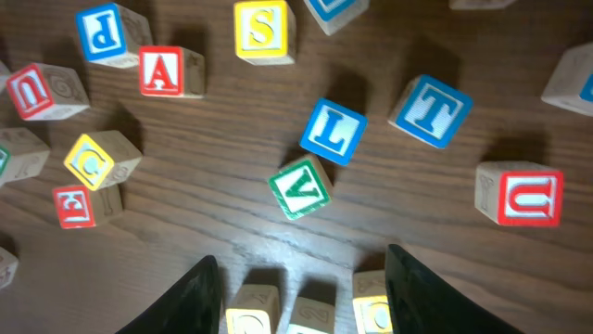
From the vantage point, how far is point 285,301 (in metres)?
0.23

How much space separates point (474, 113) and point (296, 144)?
0.11 m

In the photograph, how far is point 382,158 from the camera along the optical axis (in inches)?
7.77

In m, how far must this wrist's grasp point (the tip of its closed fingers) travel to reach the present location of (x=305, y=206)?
0.09

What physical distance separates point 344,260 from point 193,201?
0.12 m

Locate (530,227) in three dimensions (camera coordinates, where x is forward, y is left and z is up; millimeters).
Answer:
(189, -151, -39)

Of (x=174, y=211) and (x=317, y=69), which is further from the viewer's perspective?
(x=174, y=211)

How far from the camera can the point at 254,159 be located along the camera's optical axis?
212mm

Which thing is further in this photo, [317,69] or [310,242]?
[310,242]

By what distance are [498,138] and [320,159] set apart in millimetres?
110

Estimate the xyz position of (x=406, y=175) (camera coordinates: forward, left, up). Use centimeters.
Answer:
(19.7, -7.4, -0.7)

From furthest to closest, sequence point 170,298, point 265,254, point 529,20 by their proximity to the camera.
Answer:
point 265,254, point 529,20, point 170,298

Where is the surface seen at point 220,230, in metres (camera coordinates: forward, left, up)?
(0.227, 0.055, -0.049)

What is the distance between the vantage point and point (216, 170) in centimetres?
21.9

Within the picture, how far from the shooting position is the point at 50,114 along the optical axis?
0.21 meters

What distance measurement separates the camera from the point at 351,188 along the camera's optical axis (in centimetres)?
20.4

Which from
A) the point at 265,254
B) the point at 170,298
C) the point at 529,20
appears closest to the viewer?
the point at 170,298

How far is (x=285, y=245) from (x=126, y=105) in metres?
0.16

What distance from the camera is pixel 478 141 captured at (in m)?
0.19

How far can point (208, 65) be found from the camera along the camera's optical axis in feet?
0.68

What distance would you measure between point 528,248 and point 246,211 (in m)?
0.19

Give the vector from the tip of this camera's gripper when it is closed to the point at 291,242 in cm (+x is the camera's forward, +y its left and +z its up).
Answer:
(12.4, 0.1, -2.1)

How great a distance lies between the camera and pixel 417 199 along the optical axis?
19.8 cm

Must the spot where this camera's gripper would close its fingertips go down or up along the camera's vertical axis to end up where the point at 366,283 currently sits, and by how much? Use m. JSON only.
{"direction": "down", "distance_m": 0.043}

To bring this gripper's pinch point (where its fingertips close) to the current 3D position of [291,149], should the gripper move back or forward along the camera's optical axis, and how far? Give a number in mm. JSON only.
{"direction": "forward", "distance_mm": 112}

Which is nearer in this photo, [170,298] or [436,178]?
[170,298]

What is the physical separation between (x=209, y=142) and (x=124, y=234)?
109 millimetres
